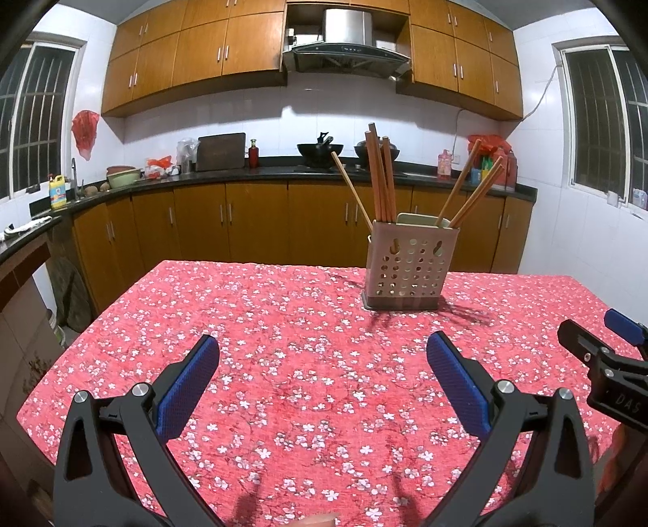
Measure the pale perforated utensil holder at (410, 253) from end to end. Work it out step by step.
Real span ≈ 15.6 cm
Edges: (404, 310), (416, 214)
Apparent span = √((416 − 404)² + (310 − 214)²) = 97 px
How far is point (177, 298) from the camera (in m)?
0.380
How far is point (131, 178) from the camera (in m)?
1.539
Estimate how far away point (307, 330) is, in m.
0.336
